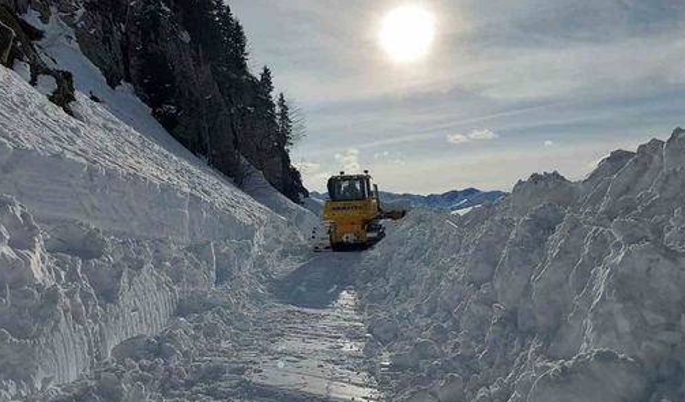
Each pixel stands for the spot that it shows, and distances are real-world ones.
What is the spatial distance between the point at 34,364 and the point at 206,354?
2689mm

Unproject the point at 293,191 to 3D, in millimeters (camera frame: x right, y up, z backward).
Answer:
(-4962, 955, -61144)

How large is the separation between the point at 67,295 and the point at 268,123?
53.3 meters

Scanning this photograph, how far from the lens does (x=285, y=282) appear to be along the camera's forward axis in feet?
51.6

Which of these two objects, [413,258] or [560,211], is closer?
[560,211]

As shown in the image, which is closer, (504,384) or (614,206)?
(504,384)

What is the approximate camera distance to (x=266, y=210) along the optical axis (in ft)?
106

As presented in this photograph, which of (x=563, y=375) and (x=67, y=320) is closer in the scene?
(x=563, y=375)

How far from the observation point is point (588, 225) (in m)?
6.24

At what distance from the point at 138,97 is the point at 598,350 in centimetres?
3700

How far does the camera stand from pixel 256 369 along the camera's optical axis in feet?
24.9

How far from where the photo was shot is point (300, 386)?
7047mm

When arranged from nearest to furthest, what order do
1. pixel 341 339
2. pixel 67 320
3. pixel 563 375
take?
1. pixel 563 375
2. pixel 67 320
3. pixel 341 339

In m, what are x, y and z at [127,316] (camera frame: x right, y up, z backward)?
(-2.88, -1.55, -8.10)

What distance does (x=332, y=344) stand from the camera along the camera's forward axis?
9263 millimetres

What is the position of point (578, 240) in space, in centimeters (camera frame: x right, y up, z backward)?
(243, -41, -615)

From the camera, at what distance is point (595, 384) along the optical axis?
160 inches

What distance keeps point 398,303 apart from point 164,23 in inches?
1424

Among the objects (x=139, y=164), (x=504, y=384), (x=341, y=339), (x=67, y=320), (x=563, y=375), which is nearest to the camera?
(x=563, y=375)

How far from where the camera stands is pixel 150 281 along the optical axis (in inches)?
372

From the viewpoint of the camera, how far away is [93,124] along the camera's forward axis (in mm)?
19030

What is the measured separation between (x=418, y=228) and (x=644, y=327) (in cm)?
1261

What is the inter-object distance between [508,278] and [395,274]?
7.50m
